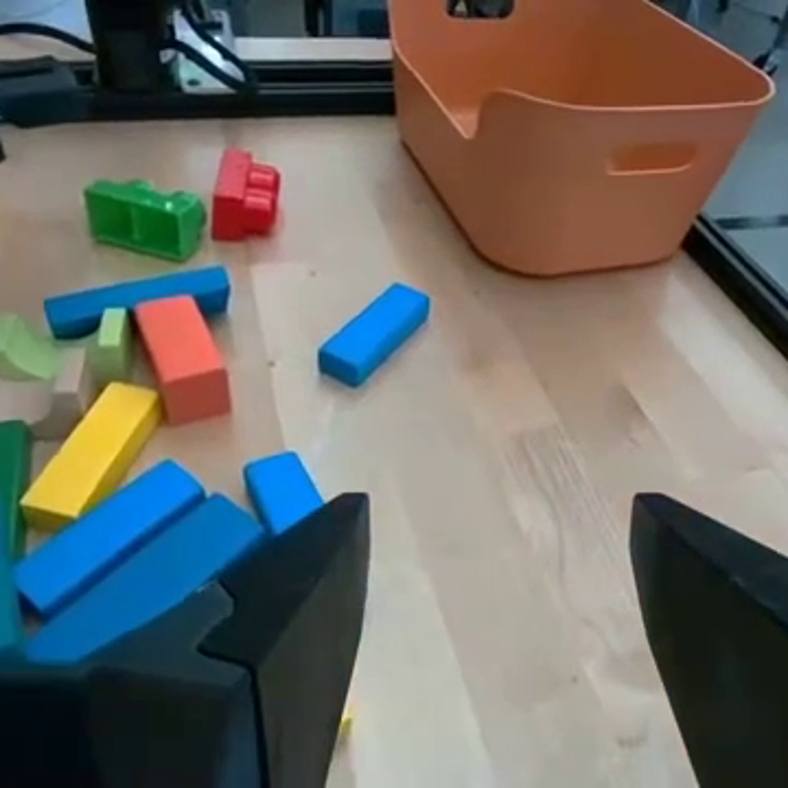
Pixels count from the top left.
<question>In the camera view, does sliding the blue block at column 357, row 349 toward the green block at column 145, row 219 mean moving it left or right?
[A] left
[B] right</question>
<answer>[A]</answer>
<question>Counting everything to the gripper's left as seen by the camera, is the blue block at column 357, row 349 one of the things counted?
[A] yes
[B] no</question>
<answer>[A]</answer>
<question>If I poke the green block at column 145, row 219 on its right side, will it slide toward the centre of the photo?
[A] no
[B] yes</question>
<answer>[A]</answer>
